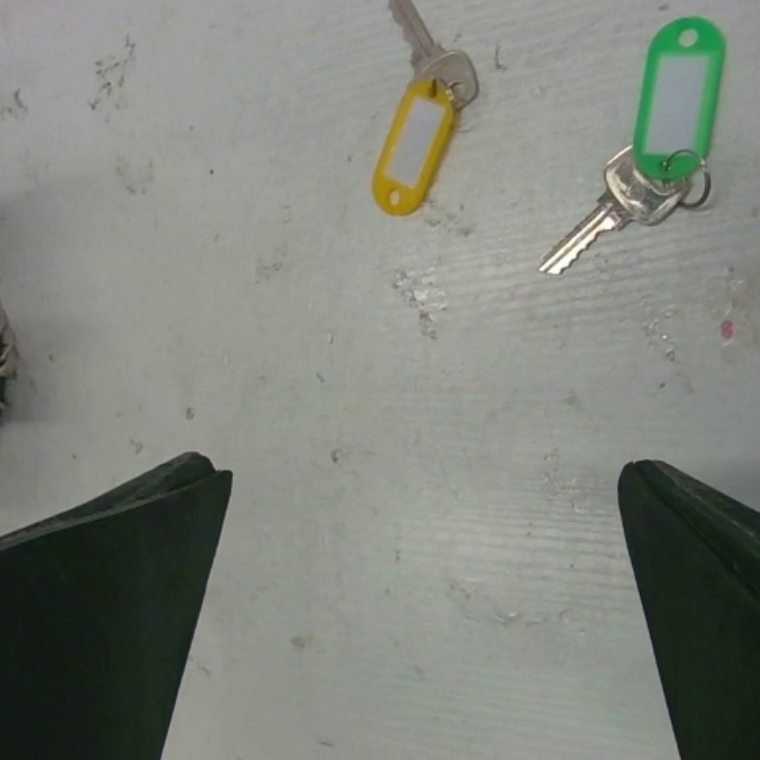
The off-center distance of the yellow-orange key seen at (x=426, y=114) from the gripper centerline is 0.1 cm right.
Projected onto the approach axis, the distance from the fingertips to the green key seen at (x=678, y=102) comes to 11.7 cm.
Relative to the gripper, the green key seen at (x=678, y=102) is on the right.
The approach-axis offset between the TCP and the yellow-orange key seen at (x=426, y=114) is 14.7 cm.
